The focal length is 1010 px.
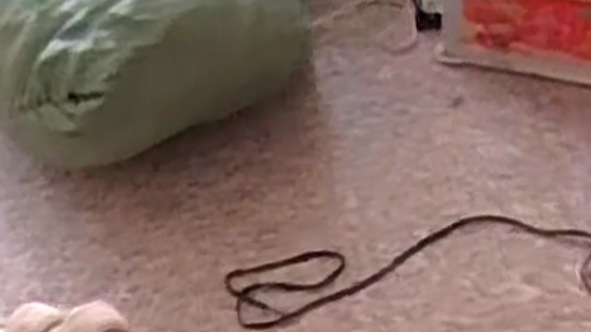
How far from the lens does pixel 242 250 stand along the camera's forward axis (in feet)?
3.709

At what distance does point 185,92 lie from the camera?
1124 millimetres

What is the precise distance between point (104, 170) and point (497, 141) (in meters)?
0.479

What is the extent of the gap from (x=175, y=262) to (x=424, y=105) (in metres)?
0.385

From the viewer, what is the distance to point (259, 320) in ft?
3.482

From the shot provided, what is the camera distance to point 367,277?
109.9cm

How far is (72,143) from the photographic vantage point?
1.100 m

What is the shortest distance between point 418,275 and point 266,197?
0.687 ft

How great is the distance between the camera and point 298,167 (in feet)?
4.007

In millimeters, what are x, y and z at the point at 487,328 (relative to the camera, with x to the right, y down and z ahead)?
(199, 168, 1040)

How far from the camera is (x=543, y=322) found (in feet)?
3.413

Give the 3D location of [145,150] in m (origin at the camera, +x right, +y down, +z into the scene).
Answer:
(-0.179, -0.018, 1.206)

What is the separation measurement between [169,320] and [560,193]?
0.474 metres

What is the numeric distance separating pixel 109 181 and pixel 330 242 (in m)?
0.284

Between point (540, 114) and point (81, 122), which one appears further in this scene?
point (540, 114)

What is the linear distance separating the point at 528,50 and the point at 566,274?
330 mm

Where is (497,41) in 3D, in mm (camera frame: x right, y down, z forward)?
(260, -161, 1292)

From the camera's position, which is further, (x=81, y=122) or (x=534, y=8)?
(x=534, y=8)

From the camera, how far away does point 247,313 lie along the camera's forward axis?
3.506ft

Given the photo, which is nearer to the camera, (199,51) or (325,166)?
(199,51)

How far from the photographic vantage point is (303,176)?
1.211m
